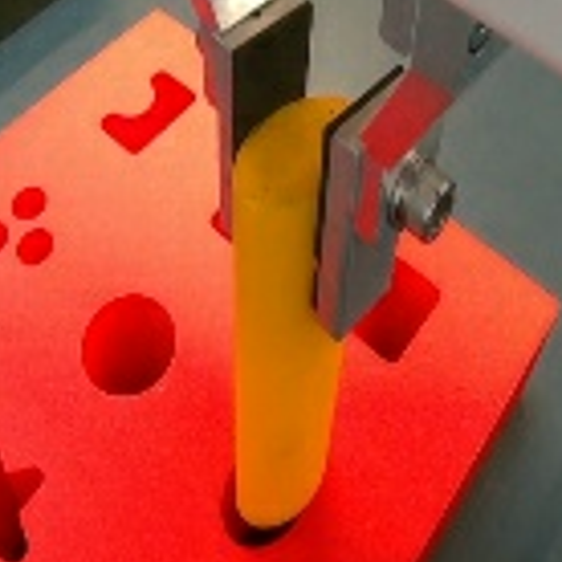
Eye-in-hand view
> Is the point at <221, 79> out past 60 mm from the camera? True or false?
true
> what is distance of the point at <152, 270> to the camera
~254 mm
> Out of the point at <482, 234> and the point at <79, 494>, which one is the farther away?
the point at <482, 234>
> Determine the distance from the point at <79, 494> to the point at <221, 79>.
~123 mm
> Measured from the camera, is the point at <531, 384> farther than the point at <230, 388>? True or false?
true
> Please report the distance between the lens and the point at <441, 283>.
~255 mm
